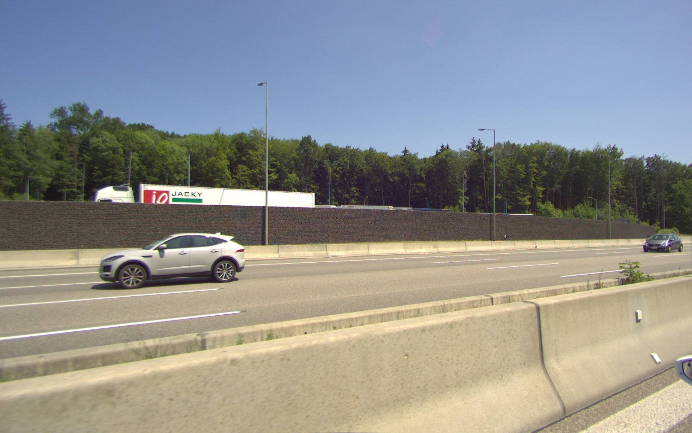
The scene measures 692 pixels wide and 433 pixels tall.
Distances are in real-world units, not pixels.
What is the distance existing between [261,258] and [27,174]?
93873 millimetres

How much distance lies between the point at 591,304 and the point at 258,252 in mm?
10741

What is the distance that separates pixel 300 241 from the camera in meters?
28.2

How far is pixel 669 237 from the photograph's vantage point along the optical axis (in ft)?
103

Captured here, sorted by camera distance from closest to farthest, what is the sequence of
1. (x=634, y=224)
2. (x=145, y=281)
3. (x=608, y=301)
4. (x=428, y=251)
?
(x=608, y=301)
(x=145, y=281)
(x=428, y=251)
(x=634, y=224)

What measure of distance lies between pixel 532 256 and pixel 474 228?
16.2 metres

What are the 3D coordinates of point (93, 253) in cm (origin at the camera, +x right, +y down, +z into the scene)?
(-1314, 168, 1831)

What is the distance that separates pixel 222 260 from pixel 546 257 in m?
18.8

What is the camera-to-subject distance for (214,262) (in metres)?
11.9

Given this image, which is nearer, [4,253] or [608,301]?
[608,301]

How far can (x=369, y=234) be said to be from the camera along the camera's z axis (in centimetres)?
3150

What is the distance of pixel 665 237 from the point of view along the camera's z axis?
3163 centimetres

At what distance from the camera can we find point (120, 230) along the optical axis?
872 inches

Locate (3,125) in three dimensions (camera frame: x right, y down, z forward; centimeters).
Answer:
(-7445, -1933, 7661)

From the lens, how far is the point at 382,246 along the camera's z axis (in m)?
27.6

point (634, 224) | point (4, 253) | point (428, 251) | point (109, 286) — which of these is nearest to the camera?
point (109, 286)

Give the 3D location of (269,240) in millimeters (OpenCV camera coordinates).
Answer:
(-2913, 754, 13084)

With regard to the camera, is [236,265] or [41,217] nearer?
[236,265]

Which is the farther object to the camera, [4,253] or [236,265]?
[4,253]

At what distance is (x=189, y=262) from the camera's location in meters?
11.4

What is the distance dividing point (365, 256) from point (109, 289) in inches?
598

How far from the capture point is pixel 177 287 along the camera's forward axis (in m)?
10.3

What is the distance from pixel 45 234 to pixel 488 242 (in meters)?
33.6
